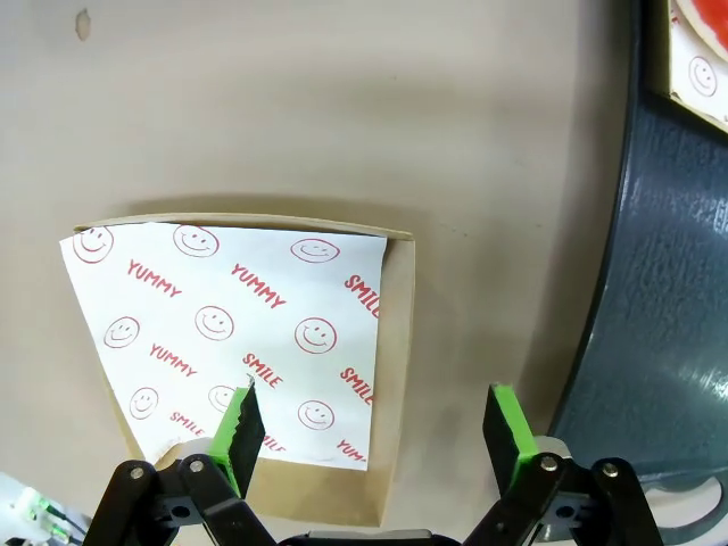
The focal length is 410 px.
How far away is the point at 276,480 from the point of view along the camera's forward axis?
0.643 ft

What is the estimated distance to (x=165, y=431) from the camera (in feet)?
0.624

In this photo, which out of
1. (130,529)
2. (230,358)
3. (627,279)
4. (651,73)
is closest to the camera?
(130,529)

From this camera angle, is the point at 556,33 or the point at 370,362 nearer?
the point at 556,33

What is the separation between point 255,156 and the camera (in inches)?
5.95

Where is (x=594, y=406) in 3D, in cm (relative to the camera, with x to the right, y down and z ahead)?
(11.3, 6.1, 17.5)

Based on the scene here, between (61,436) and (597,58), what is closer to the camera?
(597,58)

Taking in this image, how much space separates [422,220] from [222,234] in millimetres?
75

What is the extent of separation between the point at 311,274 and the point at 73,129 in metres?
0.135

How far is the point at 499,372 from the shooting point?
0.177 m

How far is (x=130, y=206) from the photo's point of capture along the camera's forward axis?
161 mm

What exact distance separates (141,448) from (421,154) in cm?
19.6

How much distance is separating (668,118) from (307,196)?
0.503 feet

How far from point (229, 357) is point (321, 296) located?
5.4 centimetres

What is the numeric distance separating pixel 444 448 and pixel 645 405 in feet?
0.363

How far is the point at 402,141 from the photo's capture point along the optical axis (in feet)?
0.479

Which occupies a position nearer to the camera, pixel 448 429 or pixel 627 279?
pixel 627 279

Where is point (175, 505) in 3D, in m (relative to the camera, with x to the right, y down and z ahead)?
(-0.049, 0.057, 0.087)

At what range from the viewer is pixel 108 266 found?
5.54 inches

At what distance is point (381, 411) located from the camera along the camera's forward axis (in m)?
0.185

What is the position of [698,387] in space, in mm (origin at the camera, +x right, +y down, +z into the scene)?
(185, 57, 169)

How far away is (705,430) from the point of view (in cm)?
18.1

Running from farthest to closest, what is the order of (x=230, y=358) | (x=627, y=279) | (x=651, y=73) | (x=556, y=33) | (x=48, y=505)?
(x=48, y=505), (x=230, y=358), (x=627, y=279), (x=556, y=33), (x=651, y=73)
